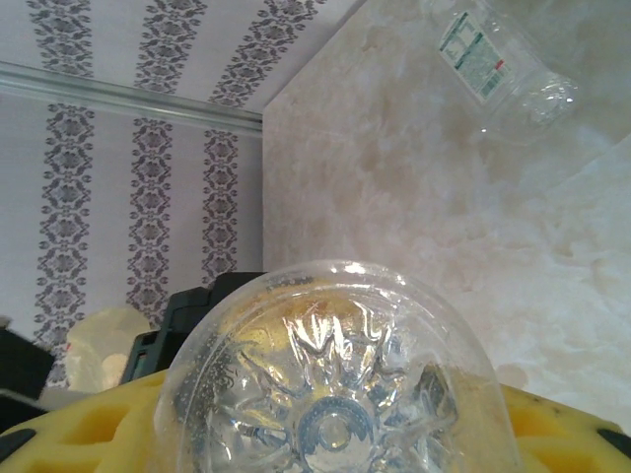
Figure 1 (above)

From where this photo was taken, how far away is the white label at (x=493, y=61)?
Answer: 245 mm
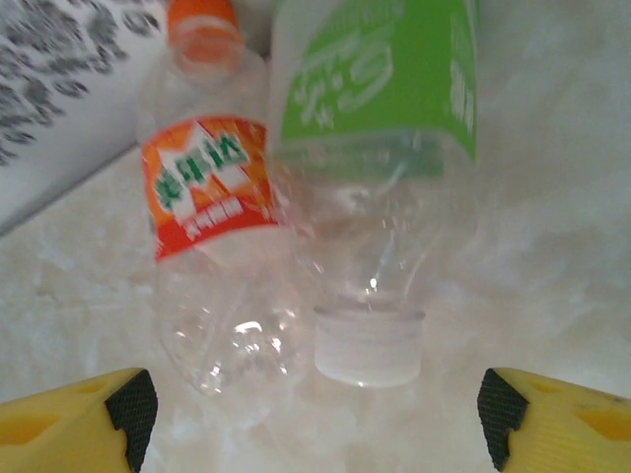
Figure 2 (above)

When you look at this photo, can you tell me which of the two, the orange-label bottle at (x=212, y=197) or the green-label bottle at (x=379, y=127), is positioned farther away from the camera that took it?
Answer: the orange-label bottle
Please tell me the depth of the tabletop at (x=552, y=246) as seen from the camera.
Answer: 121 mm
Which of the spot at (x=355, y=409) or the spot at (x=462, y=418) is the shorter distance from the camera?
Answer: the spot at (x=462, y=418)
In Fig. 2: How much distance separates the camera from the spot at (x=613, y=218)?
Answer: 113 mm
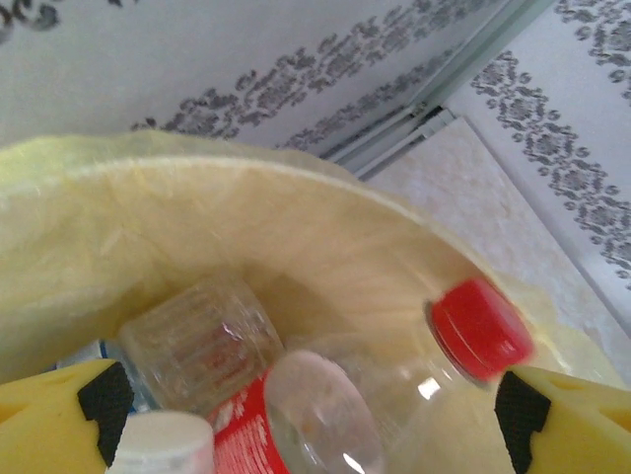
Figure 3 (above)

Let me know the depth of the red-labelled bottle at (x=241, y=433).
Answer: 145 mm
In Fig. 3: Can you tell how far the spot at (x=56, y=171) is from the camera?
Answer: 97 mm
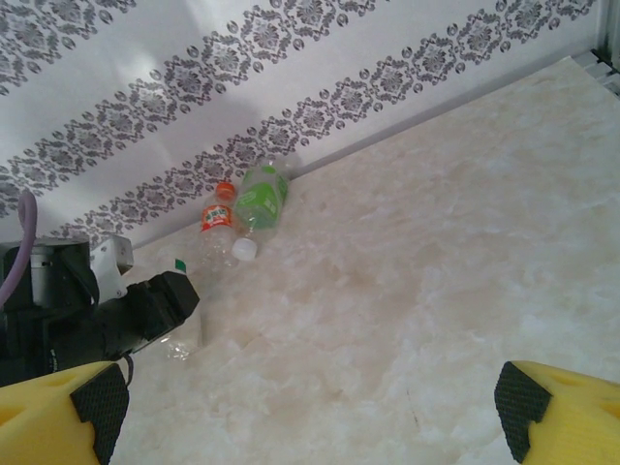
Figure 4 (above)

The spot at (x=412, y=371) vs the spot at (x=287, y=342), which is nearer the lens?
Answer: the spot at (x=412, y=371)
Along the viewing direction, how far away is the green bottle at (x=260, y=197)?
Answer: 537 mm
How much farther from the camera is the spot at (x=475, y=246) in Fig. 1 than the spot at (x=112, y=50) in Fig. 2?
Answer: 144 mm
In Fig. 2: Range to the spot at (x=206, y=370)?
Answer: 136 mm
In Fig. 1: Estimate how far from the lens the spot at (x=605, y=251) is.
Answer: 240 mm
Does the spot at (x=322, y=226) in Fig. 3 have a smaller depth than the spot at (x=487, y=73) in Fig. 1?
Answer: yep
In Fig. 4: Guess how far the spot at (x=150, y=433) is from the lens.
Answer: 462 mm
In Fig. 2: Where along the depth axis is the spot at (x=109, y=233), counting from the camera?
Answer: 246 mm
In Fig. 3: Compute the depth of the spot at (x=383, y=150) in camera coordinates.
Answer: 529 mm
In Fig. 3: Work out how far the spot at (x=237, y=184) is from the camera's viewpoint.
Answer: 119 mm
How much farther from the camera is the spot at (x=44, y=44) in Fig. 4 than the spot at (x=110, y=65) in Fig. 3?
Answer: 316 mm
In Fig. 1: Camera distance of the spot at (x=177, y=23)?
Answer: 534 mm
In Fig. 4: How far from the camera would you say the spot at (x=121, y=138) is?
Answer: 550 mm
